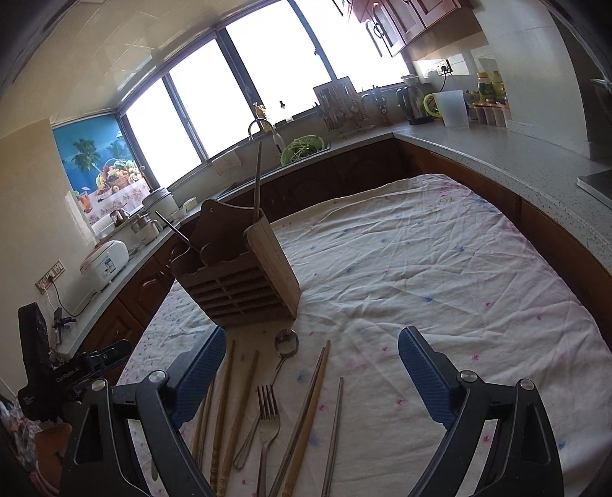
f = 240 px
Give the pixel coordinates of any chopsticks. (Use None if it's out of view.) (310, 414)
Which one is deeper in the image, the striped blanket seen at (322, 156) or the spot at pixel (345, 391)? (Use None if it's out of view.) None
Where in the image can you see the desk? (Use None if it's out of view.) (421, 268)
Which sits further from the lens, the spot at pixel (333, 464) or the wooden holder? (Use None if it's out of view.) wooden holder
